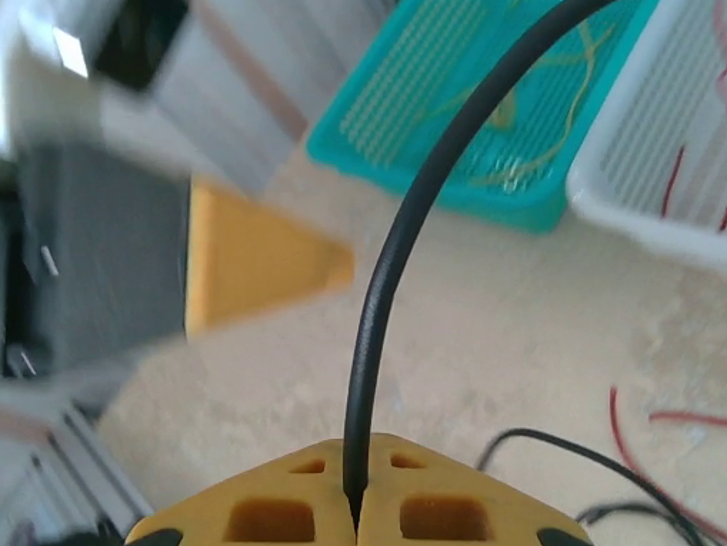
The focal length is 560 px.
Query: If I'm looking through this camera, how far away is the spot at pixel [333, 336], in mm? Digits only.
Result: 558
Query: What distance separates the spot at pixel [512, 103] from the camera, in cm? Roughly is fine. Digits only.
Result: 56
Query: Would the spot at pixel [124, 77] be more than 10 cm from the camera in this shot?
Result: yes
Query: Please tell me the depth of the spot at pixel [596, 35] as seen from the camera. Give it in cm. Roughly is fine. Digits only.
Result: 58
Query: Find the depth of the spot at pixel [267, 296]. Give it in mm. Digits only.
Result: 136
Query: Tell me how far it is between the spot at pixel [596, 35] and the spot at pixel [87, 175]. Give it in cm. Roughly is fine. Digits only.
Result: 59
